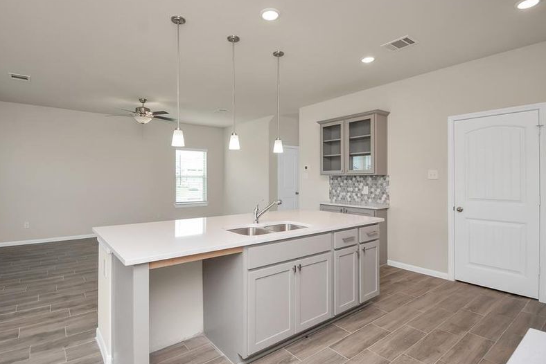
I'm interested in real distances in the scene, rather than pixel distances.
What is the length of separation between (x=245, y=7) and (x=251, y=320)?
7.87ft

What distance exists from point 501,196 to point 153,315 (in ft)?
12.2

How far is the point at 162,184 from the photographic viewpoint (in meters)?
7.27

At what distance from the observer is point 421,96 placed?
410 centimetres

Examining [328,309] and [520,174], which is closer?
[328,309]

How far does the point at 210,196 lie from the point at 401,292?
5.72 m

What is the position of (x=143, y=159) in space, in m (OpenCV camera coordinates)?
(-3.06, -0.53, 6.96)

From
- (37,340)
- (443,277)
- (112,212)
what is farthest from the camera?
(112,212)

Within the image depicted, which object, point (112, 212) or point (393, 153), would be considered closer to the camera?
point (393, 153)

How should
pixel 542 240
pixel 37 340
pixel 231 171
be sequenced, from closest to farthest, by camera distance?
pixel 37 340, pixel 542 240, pixel 231 171

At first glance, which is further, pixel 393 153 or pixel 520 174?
pixel 393 153

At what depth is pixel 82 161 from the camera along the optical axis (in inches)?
241

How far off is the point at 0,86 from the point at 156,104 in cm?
233

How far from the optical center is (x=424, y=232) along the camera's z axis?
162 inches

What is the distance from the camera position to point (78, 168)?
6.10 meters

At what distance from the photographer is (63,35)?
283 centimetres

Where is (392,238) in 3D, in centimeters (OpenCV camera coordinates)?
(172, 82, 446)

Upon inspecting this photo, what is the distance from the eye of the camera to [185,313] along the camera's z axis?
2.41 meters

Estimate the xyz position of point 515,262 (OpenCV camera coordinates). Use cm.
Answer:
(261, 87, 338)

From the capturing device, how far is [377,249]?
10.1 feet

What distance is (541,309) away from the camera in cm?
303

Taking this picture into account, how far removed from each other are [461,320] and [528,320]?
588mm

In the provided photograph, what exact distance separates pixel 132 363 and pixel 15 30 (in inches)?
124
